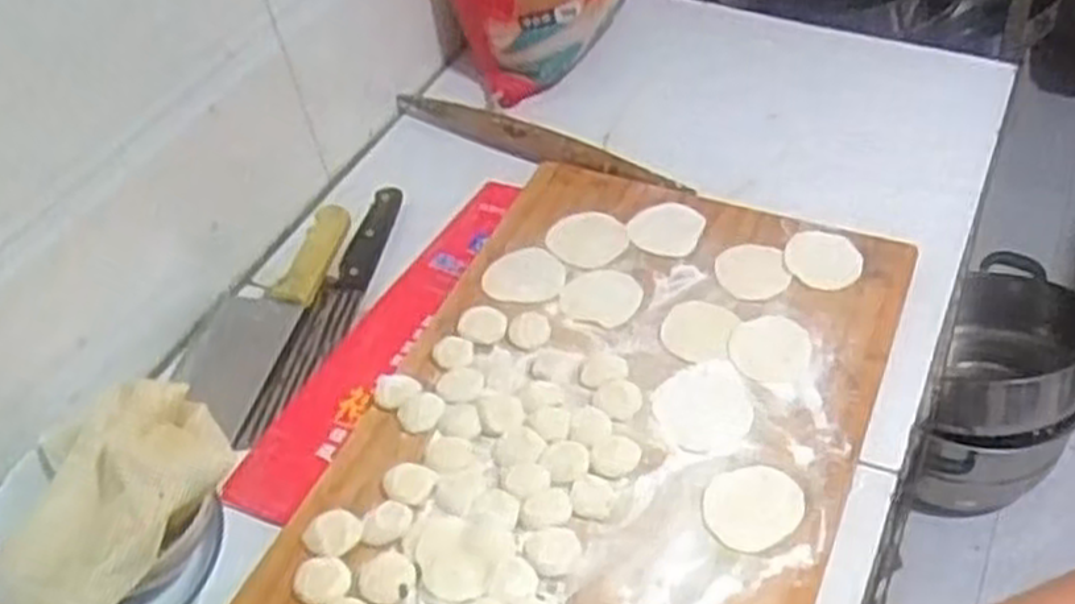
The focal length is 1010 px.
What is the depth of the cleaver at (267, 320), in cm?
87.8
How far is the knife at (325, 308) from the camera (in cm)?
88.2
